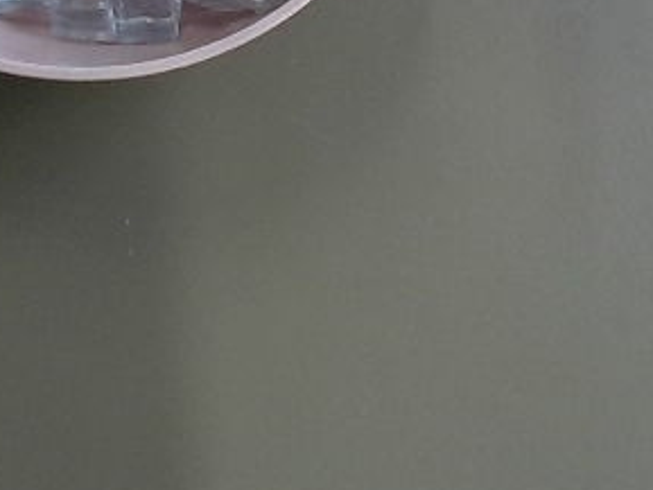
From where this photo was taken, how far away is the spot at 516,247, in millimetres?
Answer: 394 millimetres, roughly.
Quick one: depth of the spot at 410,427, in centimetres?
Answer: It's about 40.0 centimetres away.
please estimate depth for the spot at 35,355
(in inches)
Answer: That's 15.7 inches.
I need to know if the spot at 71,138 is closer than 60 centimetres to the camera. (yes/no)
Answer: Yes.
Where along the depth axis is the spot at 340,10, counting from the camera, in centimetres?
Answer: 38.7 centimetres, roughly.
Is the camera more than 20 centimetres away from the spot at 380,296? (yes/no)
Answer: Yes.
